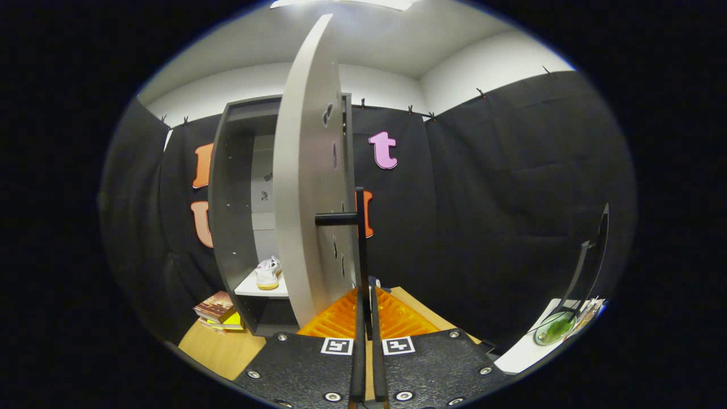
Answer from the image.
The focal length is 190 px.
- the spot at x=374, y=220 observed depth (m): 1.020
- estimated 3D distance, the shoe seen at x=266, y=274 to the spot at x=409, y=113 (m): 1.316
- farther from viewpoint the spot at x=491, y=134 vs the shoe seen at x=266, y=274: spot at x=491, y=134
